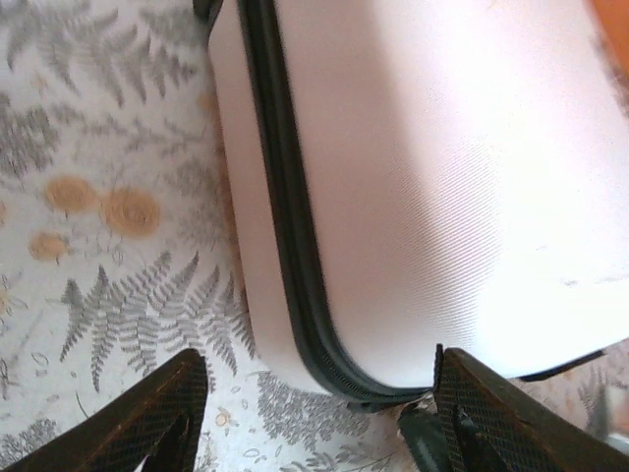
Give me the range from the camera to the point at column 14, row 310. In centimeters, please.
22.2 cm
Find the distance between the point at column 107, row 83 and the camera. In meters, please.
0.306 m
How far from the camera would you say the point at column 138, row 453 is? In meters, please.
0.064 m
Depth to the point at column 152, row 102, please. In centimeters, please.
32.2 cm
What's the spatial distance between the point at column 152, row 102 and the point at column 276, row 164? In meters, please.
0.168 m
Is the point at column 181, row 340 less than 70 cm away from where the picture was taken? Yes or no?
Yes
